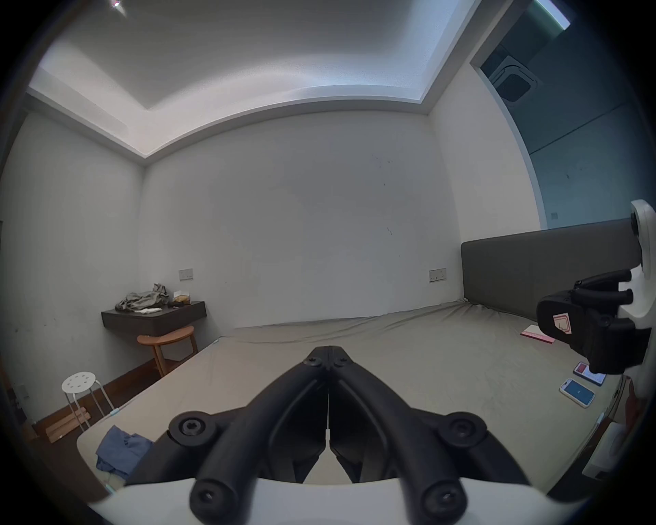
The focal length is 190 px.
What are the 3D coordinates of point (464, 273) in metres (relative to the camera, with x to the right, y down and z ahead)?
(1.154, 0.091, 1.389)

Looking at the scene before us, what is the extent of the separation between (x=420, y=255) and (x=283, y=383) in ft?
5.226

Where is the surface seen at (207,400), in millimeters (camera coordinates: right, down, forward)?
(-459, 519, 521)

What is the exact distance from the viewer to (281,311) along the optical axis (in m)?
1.464

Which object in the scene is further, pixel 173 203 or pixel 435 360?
pixel 173 203

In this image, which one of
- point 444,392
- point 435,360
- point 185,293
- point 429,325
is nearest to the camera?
point 444,392

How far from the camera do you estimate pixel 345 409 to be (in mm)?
71

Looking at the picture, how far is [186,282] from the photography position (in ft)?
4.793

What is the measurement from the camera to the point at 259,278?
1464mm

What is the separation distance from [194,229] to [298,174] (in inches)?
41.01

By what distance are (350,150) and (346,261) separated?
945 millimetres

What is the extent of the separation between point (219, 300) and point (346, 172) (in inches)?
58.99

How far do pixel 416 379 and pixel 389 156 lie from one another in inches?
63.99

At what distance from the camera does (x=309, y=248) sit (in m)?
1.463

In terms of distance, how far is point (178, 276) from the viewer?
146.0 cm

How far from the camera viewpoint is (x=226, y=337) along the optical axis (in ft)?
4.030

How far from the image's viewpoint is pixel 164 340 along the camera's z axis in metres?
0.832

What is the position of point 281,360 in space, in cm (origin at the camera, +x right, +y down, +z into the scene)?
(-23.7, 49.1, 88.9)

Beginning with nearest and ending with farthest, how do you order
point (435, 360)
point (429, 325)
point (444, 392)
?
point (444, 392)
point (435, 360)
point (429, 325)

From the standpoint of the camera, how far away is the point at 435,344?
0.818 m

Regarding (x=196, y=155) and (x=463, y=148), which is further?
(x=196, y=155)

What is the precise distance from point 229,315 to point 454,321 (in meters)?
1.694

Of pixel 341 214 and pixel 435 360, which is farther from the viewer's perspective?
pixel 341 214
